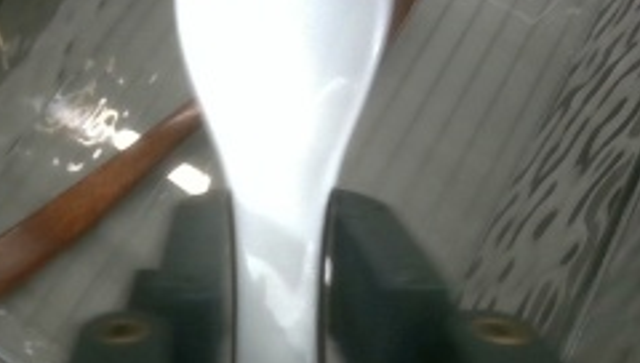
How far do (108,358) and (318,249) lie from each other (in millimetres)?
34

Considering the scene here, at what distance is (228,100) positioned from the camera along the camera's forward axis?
0.080 meters

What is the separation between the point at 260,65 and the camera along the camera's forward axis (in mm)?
81

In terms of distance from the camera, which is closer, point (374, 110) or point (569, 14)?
point (374, 110)

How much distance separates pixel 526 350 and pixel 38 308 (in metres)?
0.154

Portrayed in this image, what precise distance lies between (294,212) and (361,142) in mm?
126

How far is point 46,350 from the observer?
0.168 meters

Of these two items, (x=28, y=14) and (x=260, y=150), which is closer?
(x=260, y=150)

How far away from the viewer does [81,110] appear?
0.192m

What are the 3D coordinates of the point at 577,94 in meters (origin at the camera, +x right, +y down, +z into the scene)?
(0.085, -0.029, 0.212)

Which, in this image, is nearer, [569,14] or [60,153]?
[60,153]

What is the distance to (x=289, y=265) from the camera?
0.269 ft

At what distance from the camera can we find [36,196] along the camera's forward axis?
0.181m

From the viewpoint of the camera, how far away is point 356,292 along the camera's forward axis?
78mm

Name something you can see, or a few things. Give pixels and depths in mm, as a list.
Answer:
- white spoon (281, 49): 81 mm
- brown wooden spoon (73, 204): 170 mm

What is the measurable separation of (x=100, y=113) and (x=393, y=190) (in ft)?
0.342

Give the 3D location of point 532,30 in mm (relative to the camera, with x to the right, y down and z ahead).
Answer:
(76, -55, 229)

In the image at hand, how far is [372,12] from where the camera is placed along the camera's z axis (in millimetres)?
84
